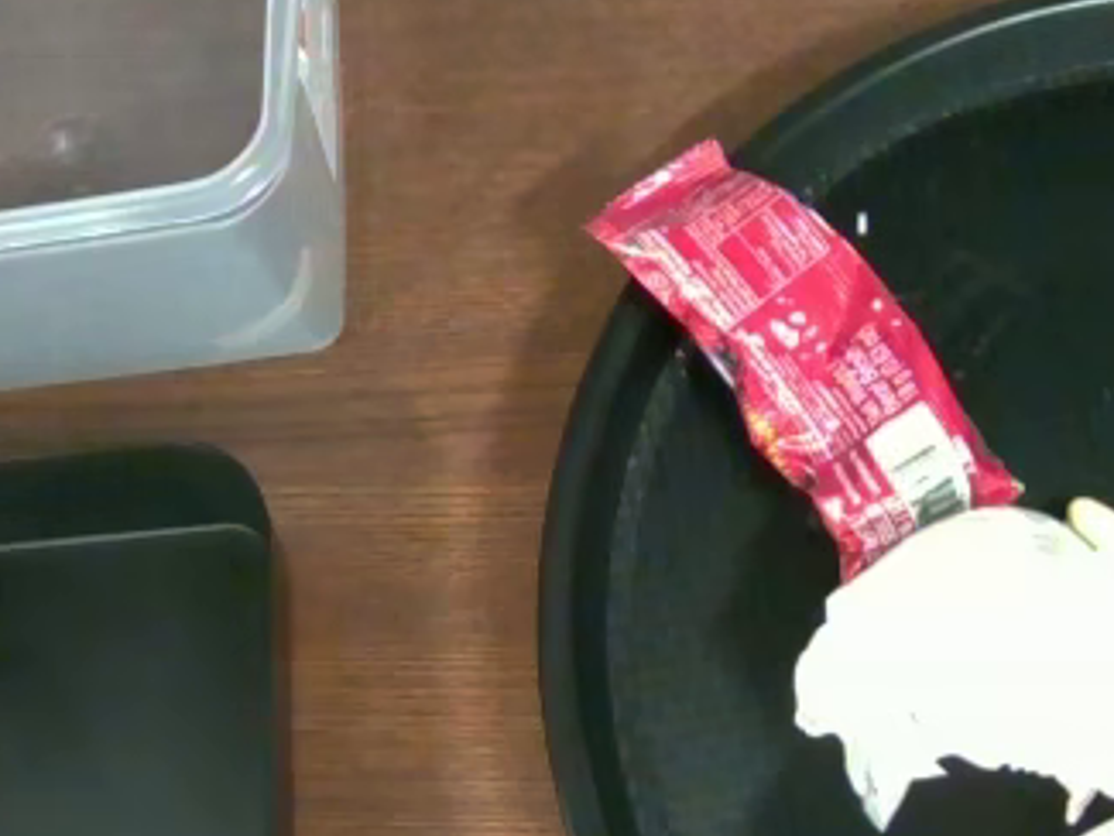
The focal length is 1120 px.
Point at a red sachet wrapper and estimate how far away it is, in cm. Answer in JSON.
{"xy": [752, 272], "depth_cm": 27.5}
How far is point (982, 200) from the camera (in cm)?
31.3
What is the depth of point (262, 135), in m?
0.224
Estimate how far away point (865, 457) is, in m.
0.268
